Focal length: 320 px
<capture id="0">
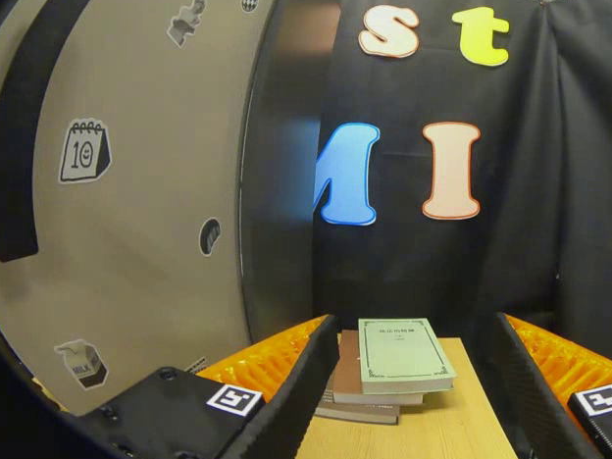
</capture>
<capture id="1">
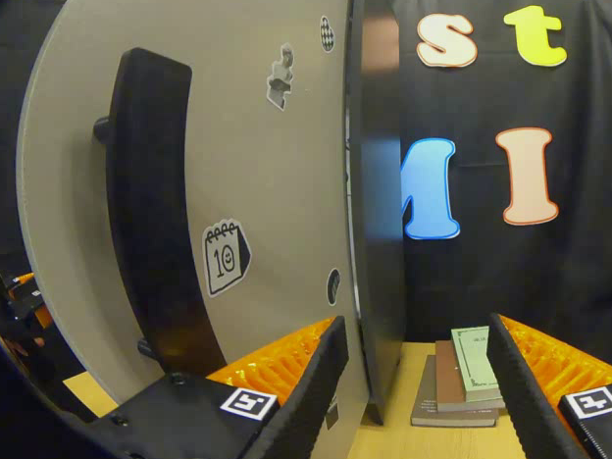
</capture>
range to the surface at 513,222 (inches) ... 27
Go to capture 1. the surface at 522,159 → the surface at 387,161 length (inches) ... 17
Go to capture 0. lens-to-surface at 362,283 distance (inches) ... 33
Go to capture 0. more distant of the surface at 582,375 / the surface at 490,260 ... surface at 490,260
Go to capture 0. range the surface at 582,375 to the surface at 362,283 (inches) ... 31
